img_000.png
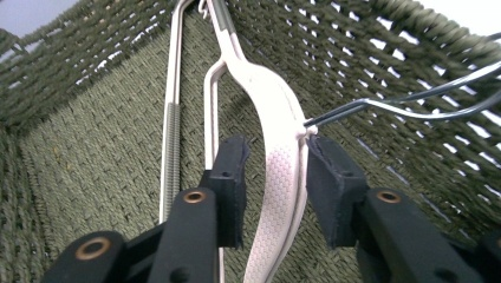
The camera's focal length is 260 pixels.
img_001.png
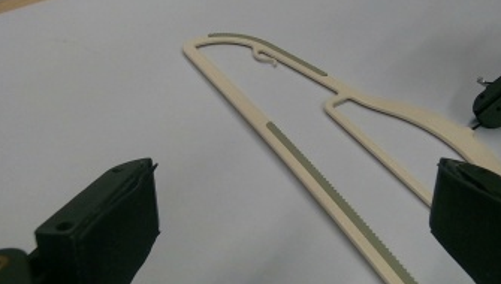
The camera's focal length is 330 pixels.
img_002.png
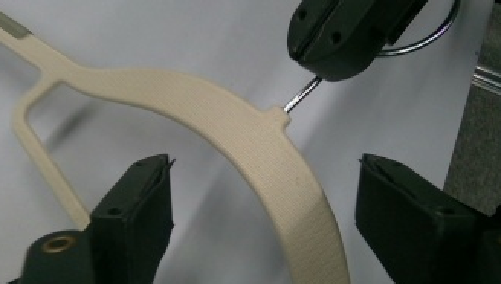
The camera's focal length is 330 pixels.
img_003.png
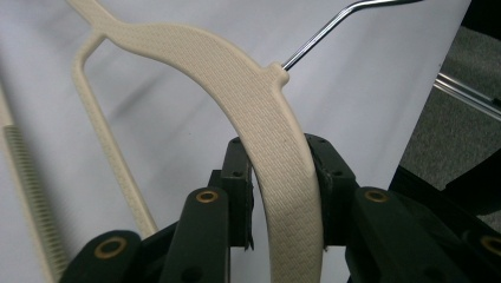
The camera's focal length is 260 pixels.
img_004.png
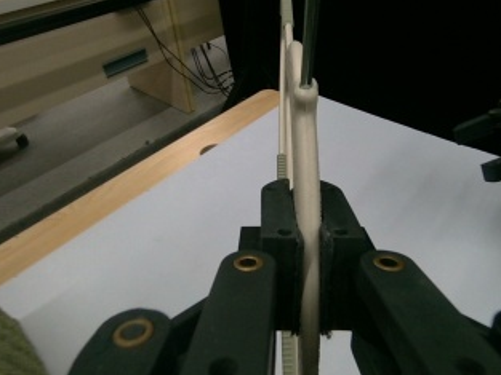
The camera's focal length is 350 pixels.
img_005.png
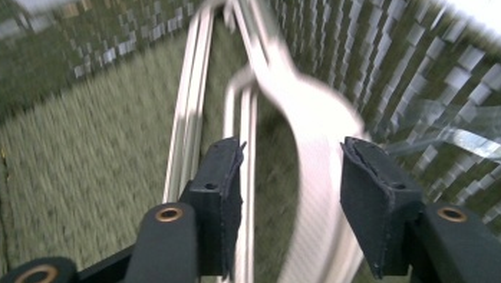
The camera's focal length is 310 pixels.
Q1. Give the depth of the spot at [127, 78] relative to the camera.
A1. 28.0 cm

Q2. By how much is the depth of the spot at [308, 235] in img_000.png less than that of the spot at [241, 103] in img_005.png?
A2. 7.4 cm

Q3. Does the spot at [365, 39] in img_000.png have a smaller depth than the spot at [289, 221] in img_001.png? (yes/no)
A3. Yes

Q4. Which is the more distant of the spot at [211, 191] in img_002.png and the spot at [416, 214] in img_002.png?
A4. The spot at [211, 191] in img_002.png

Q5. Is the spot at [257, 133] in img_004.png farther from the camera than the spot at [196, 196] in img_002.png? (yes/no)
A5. Yes

